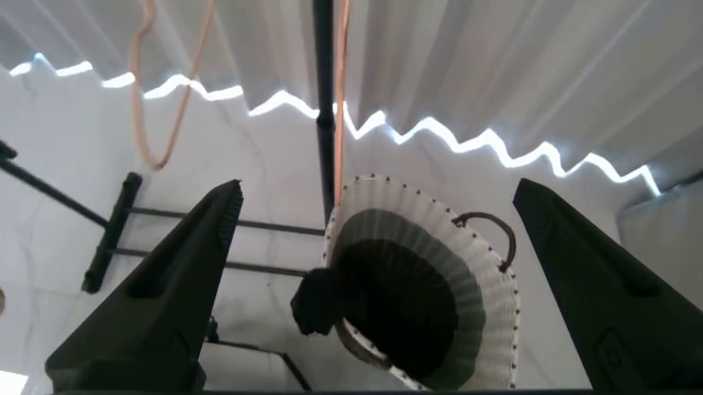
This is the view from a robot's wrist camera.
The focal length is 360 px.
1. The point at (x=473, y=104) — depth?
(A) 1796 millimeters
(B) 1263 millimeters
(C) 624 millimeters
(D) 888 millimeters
B
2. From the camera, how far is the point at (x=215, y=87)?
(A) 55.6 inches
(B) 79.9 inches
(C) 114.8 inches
A
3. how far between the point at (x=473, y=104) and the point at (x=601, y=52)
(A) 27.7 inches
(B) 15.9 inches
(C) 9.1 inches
B
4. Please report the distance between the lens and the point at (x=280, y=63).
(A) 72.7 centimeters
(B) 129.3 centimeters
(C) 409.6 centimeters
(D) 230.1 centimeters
B
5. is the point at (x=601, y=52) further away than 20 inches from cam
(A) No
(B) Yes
B
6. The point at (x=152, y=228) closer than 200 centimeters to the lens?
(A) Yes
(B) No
A
